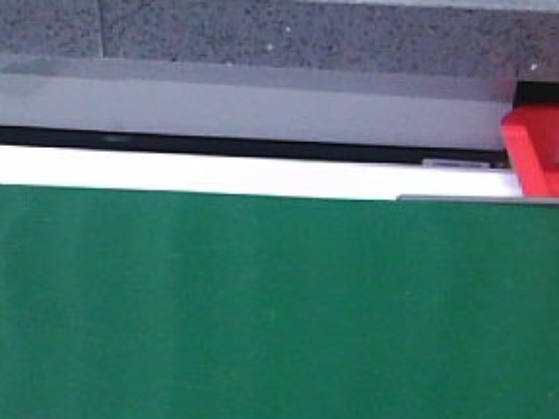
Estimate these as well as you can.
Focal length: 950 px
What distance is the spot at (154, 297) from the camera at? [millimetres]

Approx. 307 mm

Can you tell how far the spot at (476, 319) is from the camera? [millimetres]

Approx. 301 mm

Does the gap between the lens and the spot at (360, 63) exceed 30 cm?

Yes

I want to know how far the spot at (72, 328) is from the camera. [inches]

Approx. 11 in

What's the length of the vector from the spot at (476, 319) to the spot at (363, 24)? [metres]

Approx. 0.24 m

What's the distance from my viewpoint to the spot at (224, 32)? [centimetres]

Approx. 51 cm

